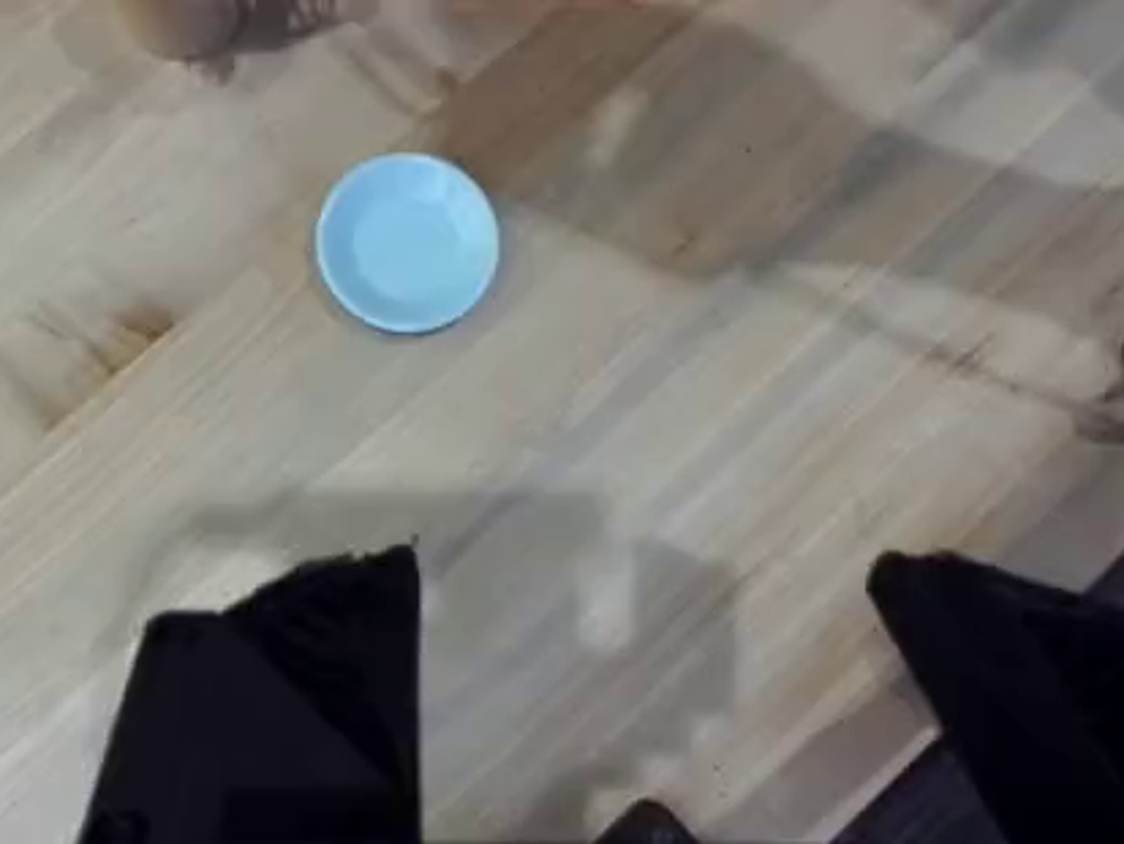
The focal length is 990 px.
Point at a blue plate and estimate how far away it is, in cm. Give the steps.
Position in the image: (409, 243)
Opposite edges: (343, 179), (470, 306)
Apparent size = √((470 - 343)² + (306 - 179)²) = 180 px
Actual size ≈ 7.8 cm
Distance from the camera = focal length · actual size / apparent size = 990 · 7.8 / 180 = 42.9 cm
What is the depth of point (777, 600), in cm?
44.1
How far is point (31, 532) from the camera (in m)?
0.42
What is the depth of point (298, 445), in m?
0.43
